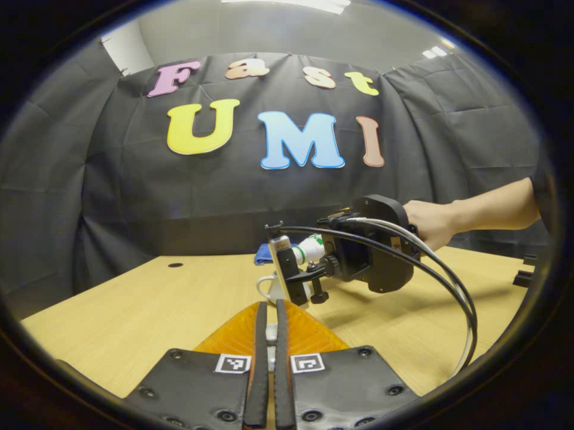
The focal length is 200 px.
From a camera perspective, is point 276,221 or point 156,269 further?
point 276,221

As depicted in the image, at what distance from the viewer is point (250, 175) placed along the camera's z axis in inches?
29.55

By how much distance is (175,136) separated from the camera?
678 millimetres

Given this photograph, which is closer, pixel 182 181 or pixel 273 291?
pixel 273 291

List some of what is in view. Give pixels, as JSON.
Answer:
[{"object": "white teapot", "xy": [269, 288]}, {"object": "water bottle", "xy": [310, 248]}]

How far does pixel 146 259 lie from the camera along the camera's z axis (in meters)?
0.69

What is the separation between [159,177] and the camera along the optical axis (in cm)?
67.1

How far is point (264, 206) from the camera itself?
0.77 m

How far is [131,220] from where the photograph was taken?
2.110 feet

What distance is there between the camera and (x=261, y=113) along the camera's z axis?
0.76m

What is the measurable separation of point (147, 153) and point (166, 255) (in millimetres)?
547

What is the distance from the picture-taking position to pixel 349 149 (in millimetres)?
828

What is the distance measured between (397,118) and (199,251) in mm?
1374

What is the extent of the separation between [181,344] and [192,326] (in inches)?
2.22

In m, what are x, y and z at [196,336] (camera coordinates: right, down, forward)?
(-0.133, 0.214, 0.213)

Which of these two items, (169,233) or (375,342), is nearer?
(375,342)

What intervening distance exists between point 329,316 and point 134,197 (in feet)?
2.88

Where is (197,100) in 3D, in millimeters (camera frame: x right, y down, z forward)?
(-417, -649, 703)
